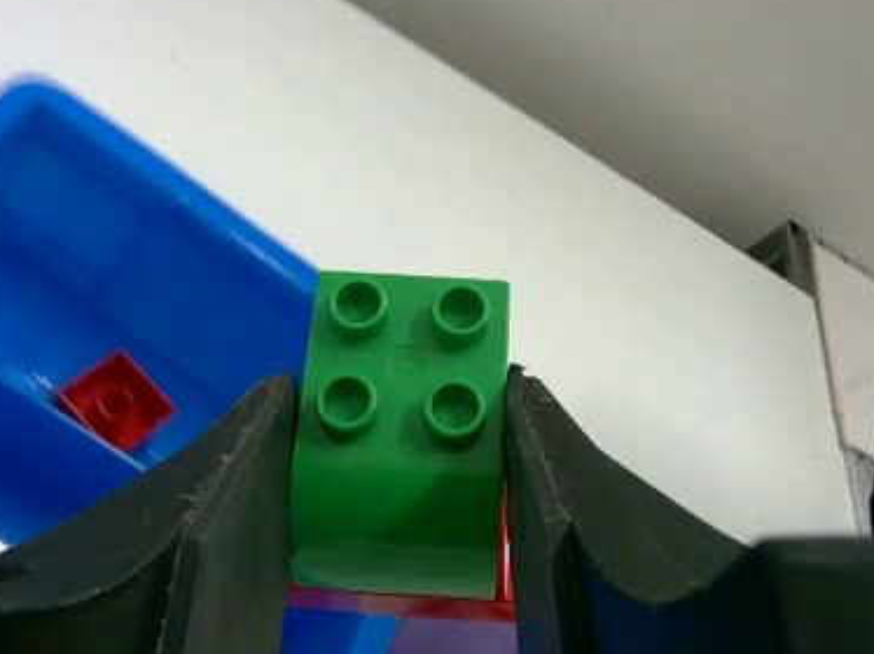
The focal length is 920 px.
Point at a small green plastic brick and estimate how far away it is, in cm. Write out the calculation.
Location: (398, 482)
Opposite edges: (391, 591), (407, 276)
Size in pixels = √((407 − 391)² + (591 − 276)²) = 315 px
Real size ≈ 4.9 cm
Distance = focal length × real size ÷ size in pixels = 920 × 4.9 ÷ 315 = 14.3 cm
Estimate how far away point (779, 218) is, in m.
0.740
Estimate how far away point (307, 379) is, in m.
0.140
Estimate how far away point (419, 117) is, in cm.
55.9
